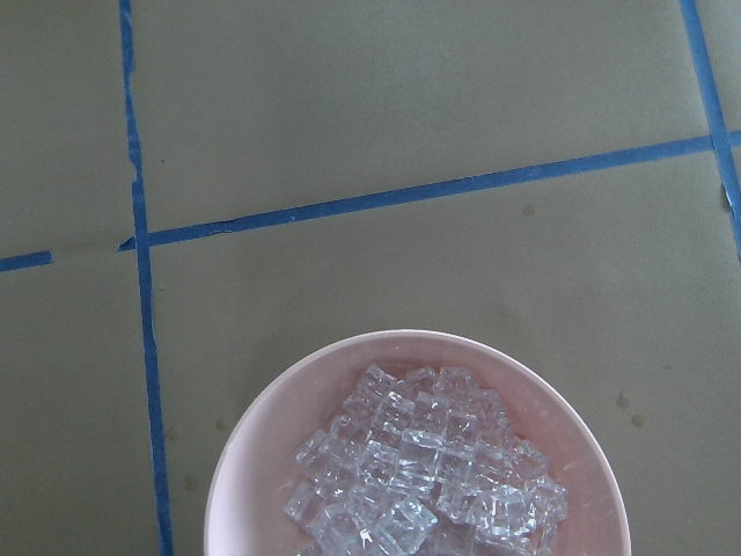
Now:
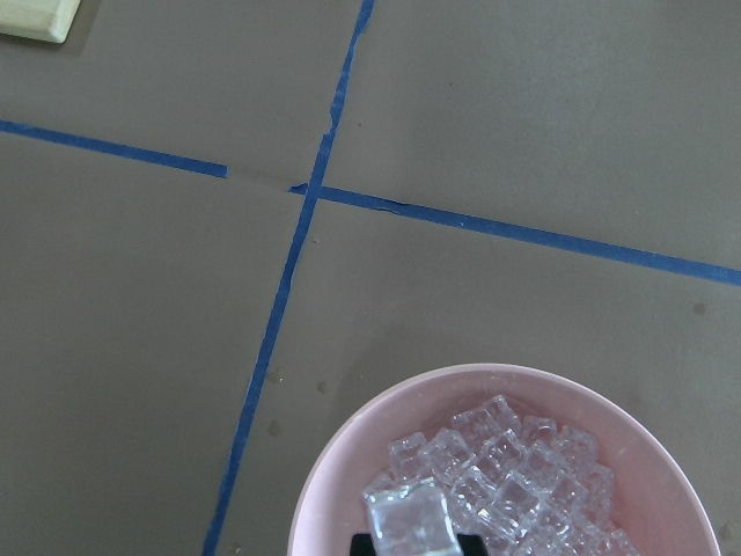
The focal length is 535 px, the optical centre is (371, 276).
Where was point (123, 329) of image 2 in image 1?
[8, 450]
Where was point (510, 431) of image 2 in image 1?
[392, 394]
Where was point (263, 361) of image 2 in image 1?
[156, 424]
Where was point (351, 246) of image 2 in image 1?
[198, 279]
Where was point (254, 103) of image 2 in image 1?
[53, 179]
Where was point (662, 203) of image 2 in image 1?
[462, 128]
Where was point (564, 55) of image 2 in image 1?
[326, 24]
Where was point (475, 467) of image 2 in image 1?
[371, 441]
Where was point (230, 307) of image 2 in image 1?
[105, 385]
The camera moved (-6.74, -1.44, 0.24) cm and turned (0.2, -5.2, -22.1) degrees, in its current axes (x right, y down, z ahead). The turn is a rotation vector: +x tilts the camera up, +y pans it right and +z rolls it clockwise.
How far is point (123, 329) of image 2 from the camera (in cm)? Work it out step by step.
In image 1: (8, 450)
Lens distortion: small
With the camera's turn undone = (8, 450) rotated by (-0.2, 5.2, 22.1) degrees = (38, 310)
Disparity in x = 38 - 123 = -85 px
Pixels from centre = 38 - 371 = -333 px
Depth = (focal length * move right - pixels from centre * move ahead) / disparity = (535 * (-6.74) - (-333) * 0.24) / (-85) = (-3605.9 - (-79.92)) / (-85) = -3525.98 / (-85) = 41.5 cm
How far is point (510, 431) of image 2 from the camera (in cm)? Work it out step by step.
In image 1: (392, 394)
Lens distortion: small
With the camera's turn undone = (392, 394) rotated by (-0.2, 5.2, 22.1) degrees = (393, 405)
Disparity in x = 393 - 510 = -117 px
Pixels from centre = 393 - 371 = 22 px
Depth = (focal length * move right - pixels from centre * move ahead) / disparity = (535 * (-6.74) - 22 * 0.24) / (-117) = (-3605.9 - 5.28) / (-117) = -3611.18 / (-117) = 30.9 cm
